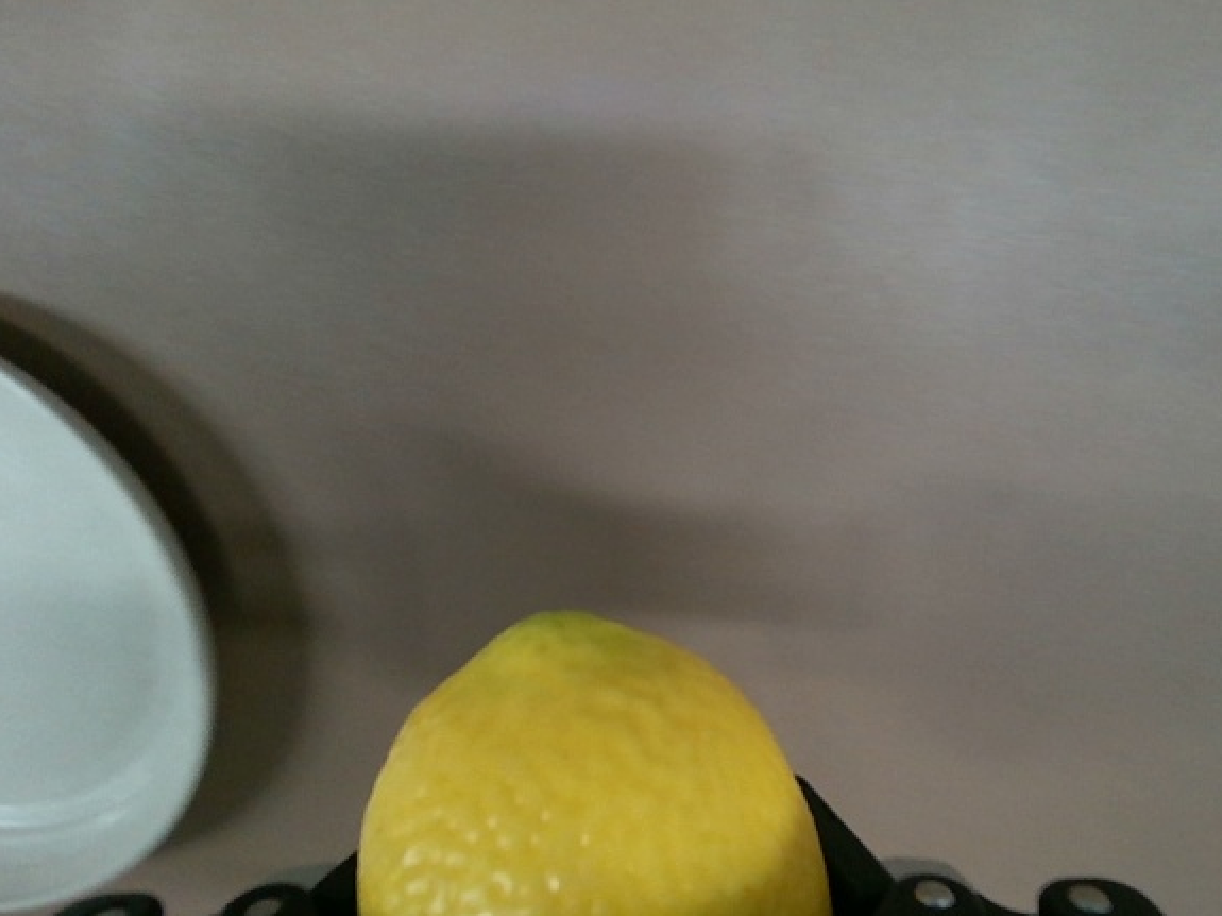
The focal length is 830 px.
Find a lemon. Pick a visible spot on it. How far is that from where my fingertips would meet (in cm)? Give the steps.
Where the fingertips would meet: pixel (627, 793), depth ~ 16.4 cm
Lemon: pixel (587, 832), depth ~ 8.9 cm
Forward = object depth - fingertip depth = 8.9 - 16.4 = -7.5 cm
Right of the fingertips ~ 0.1 cm
Down from the fingertips ~ -2.3 cm
Straight-line distance = sqrt(forward**2 + right**2 + down**2) = sqrt((-7.5)**2 + 0.1**2 + (-2.3)**2) = 7.8 cm
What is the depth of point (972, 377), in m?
0.206
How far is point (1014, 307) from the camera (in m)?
0.201
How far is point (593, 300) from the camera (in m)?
0.207
